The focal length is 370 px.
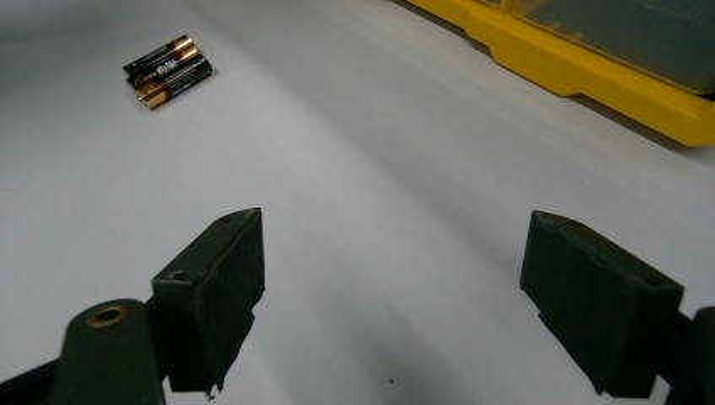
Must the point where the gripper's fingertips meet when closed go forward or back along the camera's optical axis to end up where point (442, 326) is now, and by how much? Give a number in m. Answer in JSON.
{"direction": "forward", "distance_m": 0.032}

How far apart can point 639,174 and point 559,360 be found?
10.6 cm

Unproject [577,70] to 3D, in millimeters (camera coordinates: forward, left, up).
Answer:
(204, -124, 74)

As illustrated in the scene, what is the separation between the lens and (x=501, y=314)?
14.4cm

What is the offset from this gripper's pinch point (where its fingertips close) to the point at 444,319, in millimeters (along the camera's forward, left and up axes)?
(33, -26, -40)

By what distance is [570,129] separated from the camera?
7.83 inches

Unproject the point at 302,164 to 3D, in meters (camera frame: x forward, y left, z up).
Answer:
(0.199, 0.029, 0.020)

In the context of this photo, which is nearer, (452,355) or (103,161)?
(452,355)

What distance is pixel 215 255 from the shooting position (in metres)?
0.073

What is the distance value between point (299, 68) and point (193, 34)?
0.106m

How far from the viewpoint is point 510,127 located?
7.95 inches

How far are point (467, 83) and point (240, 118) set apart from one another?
0.465 ft

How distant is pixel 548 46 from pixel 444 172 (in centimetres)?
10.4

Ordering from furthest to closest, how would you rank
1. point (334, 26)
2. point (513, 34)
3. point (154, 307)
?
point (334, 26), point (513, 34), point (154, 307)

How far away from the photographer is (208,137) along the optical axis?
0.218m

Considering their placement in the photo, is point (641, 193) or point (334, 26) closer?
point (641, 193)

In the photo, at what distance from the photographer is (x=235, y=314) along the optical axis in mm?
78

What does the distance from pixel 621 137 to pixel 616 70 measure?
38 mm

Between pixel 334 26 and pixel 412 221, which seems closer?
pixel 412 221

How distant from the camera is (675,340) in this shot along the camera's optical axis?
63 millimetres

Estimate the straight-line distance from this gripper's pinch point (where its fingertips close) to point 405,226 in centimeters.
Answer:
6.0

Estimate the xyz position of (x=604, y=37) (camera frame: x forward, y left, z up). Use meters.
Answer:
(0.198, -0.135, 0.090)

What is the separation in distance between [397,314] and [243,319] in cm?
7.9

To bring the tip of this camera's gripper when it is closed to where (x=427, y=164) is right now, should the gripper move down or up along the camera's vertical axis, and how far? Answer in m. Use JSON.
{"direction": "up", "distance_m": 0.026}

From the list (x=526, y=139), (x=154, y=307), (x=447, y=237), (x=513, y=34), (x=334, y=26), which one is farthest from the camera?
(x=334, y=26)

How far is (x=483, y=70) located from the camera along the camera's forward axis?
23.2 centimetres

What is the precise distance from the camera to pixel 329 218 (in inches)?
6.99
